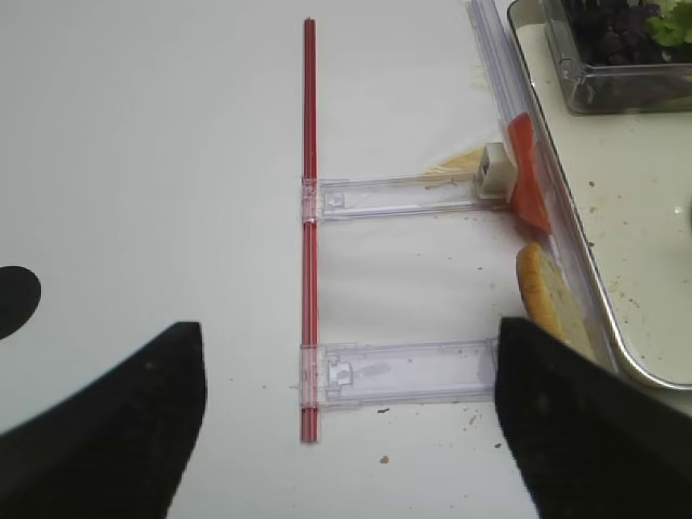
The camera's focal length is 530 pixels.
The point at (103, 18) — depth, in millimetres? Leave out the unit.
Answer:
562
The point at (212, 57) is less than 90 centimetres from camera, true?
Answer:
Yes.
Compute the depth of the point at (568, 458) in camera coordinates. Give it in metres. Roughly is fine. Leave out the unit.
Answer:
0.09
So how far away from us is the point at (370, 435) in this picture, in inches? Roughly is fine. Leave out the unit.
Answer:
12
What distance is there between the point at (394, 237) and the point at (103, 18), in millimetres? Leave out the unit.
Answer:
409
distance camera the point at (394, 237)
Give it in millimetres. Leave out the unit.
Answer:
390
